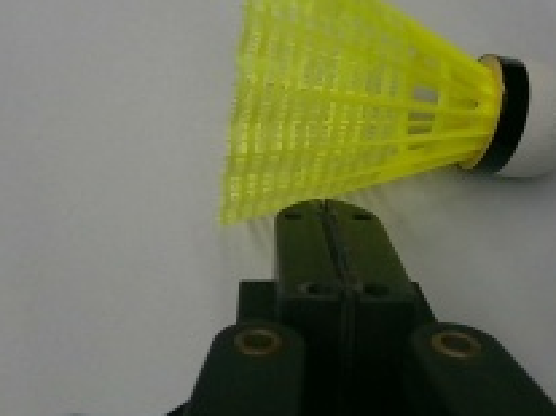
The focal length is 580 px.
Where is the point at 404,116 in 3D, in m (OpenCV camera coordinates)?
(0.026, -0.019, 0.120)

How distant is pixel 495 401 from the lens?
0.060 metres

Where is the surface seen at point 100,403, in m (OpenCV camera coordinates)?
(-0.042, 0.047, 0.138)

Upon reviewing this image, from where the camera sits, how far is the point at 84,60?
0.571ft

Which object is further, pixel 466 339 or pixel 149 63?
pixel 149 63

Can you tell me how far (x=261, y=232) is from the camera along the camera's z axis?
0.480 ft

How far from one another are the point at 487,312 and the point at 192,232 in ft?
0.239

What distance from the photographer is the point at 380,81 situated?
4.61 inches

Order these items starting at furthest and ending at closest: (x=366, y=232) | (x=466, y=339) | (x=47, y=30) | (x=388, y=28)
1. (x=47, y=30)
2. (x=388, y=28)
3. (x=366, y=232)
4. (x=466, y=339)

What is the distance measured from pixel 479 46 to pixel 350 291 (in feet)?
0.336

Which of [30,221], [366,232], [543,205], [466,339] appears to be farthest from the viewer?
[30,221]

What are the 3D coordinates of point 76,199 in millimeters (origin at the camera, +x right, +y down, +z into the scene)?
(-55, -2, 158)

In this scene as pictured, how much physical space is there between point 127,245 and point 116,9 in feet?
0.254

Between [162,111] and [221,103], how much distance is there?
17 mm

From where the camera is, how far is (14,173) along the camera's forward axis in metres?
0.165

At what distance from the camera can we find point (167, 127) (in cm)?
16.1

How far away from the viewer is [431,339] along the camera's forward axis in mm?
71

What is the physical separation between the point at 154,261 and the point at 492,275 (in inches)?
3.21

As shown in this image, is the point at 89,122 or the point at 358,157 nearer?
the point at 358,157

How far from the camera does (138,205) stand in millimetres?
154

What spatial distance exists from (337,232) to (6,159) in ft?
0.377

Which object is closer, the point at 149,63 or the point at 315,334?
the point at 315,334

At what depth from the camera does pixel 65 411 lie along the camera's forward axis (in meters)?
0.139
